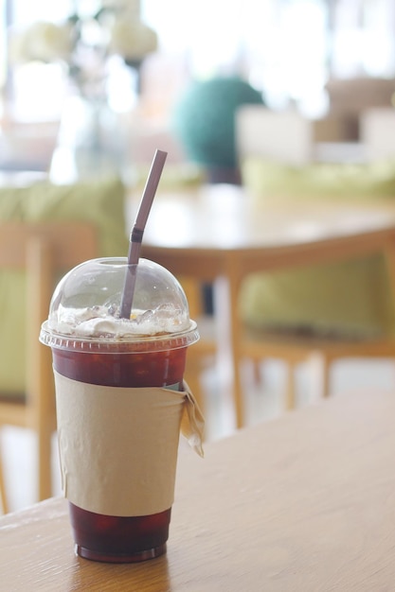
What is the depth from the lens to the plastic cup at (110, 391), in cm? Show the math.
Opposite edges: (106, 257), (152, 558)
Physical span across the line of sight ~ 19.5 cm
Apparent span = sqrt((152 - 106)**2 + (558 - 257)**2) = 304 px
Focal length ~ 1480 px
Depth = focal length * physical span / apparent span = 1480 * 19.5 / 304 = 94.9 cm
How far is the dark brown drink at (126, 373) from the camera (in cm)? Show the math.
Opposite edges: (115, 353), (115, 563)
Physical span across the line of sight ~ 13.5 cm
Apparent span = 563 - 353 = 210 px
Depth = focal length * physical span / apparent span = 1480 * 13.5 / 210 = 95.1 cm
